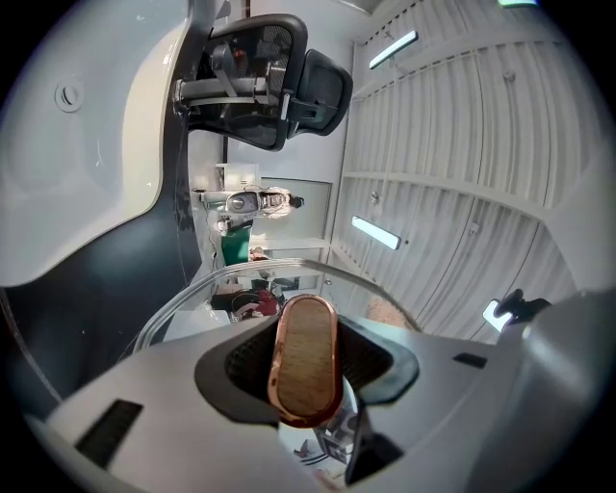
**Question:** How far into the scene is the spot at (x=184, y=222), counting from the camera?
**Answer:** approximately 0.3 m

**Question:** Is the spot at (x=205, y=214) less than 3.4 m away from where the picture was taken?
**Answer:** yes

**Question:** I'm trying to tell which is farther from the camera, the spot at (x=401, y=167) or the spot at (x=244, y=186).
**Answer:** the spot at (x=244, y=186)

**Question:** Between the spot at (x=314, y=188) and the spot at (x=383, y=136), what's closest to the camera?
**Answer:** the spot at (x=383, y=136)

